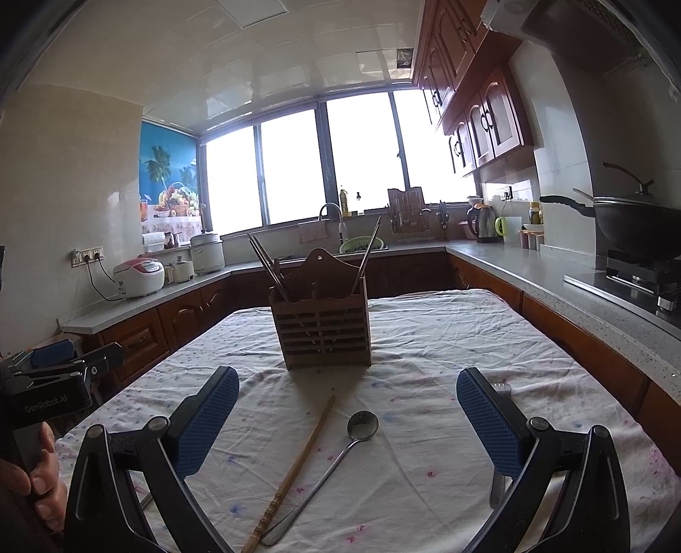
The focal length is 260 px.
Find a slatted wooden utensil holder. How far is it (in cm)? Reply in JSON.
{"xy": [322, 327], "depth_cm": 38.6}
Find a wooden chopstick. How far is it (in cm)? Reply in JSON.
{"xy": [282, 490], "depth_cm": 17.6}
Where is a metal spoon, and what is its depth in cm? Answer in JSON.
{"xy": [362, 425], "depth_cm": 24.5}
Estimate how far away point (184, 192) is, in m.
2.00
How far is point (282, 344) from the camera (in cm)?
40.1
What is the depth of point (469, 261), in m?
1.00
